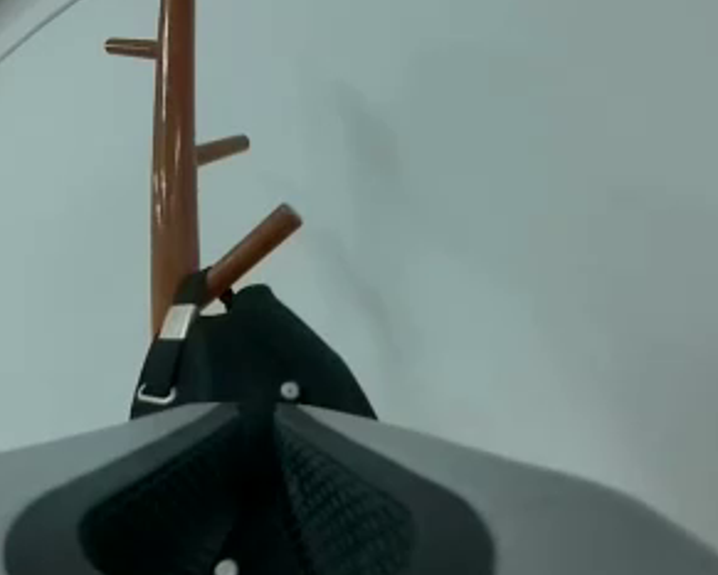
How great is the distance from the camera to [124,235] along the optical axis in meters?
0.48

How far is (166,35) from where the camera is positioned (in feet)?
0.72

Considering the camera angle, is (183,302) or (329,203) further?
(329,203)

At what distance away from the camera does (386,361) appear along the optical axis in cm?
40.6

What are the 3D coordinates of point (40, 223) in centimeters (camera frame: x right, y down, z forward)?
(-59.8, -10.1, 53.5)

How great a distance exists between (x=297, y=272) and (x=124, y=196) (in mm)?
320

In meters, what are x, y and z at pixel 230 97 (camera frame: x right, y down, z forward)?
(-0.172, -0.267, 0.456)

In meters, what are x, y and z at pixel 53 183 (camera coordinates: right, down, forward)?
(-0.575, -0.181, 0.532)

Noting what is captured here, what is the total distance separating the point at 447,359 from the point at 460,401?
0.143 feet

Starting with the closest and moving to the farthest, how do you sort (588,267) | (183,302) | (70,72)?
(183,302) < (588,267) < (70,72)

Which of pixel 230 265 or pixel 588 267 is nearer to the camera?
pixel 230 265

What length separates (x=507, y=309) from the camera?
383 mm

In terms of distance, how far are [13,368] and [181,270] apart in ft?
2.18

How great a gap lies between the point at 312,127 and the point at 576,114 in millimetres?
303

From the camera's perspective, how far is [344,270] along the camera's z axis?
41.8 cm

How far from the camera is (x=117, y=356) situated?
477mm

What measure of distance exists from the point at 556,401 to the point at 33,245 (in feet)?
2.76

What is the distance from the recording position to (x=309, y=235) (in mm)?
427

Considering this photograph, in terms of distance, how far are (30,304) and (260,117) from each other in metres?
0.56

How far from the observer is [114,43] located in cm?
23.0

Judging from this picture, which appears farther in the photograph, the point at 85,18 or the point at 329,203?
the point at 85,18

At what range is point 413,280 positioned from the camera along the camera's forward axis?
1.323 ft

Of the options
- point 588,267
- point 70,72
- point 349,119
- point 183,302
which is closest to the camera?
point 183,302
